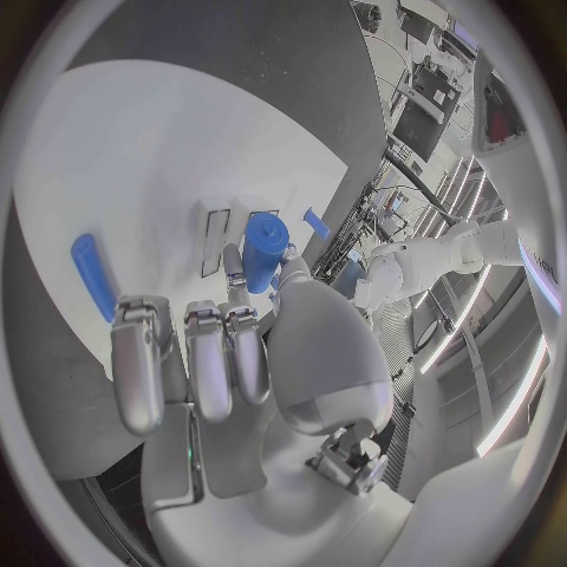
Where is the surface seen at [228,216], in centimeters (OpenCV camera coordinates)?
(-3.8, -4.1, 11.5)

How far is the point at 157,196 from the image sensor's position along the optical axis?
73 mm

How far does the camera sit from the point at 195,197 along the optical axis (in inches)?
3.70

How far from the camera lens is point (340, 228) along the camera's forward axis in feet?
2.02

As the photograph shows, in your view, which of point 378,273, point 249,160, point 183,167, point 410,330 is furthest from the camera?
point 410,330

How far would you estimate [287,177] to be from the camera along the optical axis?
154 millimetres

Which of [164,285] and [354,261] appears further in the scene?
[354,261]

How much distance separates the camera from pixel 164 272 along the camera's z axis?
108mm

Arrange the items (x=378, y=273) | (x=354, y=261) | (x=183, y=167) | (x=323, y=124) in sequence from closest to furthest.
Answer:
(x=183, y=167) < (x=323, y=124) < (x=378, y=273) < (x=354, y=261)

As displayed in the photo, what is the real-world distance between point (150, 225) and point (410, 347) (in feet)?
9.04

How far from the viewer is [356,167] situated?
30.6 cm

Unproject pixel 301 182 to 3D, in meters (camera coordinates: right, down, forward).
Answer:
(0.029, -0.100, 0.179)

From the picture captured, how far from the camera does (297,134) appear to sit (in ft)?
0.41

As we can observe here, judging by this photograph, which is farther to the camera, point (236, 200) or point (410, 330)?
point (410, 330)

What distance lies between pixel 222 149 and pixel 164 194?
4.3 centimetres

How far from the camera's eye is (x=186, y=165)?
7.6cm

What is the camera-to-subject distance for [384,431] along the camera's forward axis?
1010mm

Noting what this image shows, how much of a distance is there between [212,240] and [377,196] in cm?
89.1

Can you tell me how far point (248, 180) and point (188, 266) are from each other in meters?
0.08

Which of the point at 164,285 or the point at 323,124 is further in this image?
the point at 323,124

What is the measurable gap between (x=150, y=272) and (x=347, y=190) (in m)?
0.43

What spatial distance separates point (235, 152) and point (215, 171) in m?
0.02

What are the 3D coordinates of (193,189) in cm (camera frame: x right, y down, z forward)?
(-5.6, -5.0, 8.9)
